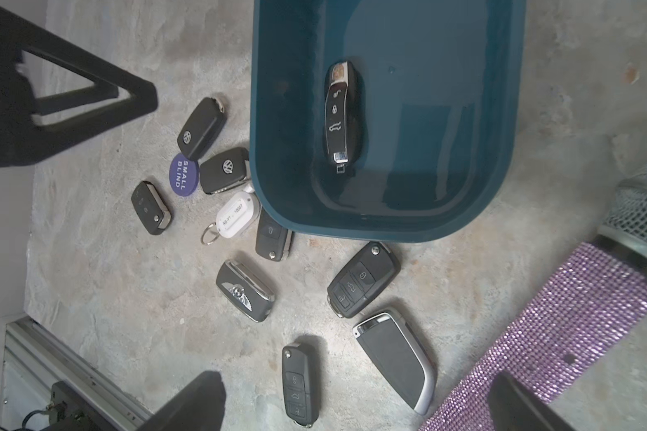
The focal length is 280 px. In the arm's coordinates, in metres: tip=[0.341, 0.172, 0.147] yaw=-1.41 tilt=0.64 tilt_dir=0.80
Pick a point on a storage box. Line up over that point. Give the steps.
Storage box: at (439, 92)
Going straight down, the gripper lands at: (426, 298)
Error right in the image ≈ 0.012 m
Error up in the image ≈ 0.148 m
Image right, in the arm's axes = (cos(yaw), sin(yaw)) = (cos(-1.41), sin(-1.41)) = (0.160, -0.987)
Image up, in the arm's axes = (-sin(yaw), cos(yaw)) = (0.987, 0.160)
Move = error right × image right + error up × image up = 0.012 × (0.160, -0.987) + 0.148 × (0.987, 0.160) = (0.148, 0.012) m
New position = tip + move = (0.341, 0.172) + (0.148, 0.012) = (0.489, 0.184) m
Length of the move = √(0.148² + 0.012²) = 0.148 m
Lined up already (within 0.02 m)? 0.148 ≥ 0.02, so no
